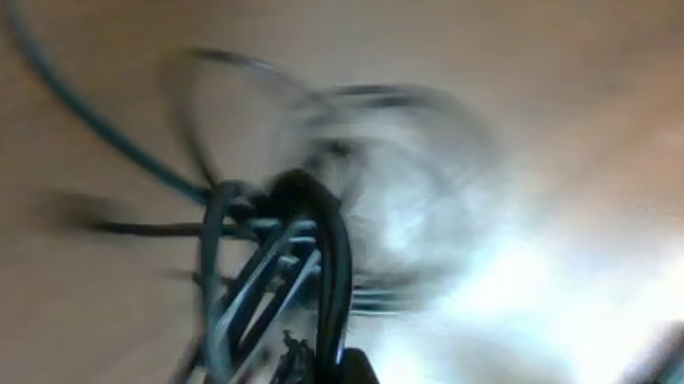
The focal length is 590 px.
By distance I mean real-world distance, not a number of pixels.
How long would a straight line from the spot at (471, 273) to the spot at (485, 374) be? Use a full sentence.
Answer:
The real-world distance between the spot at (471, 273) and the spot at (485, 374) is approximately 3.4 inches.
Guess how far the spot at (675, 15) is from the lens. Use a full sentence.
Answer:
The camera is separated from the spot at (675, 15) by 22.2 inches.
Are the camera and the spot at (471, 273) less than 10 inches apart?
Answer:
No.
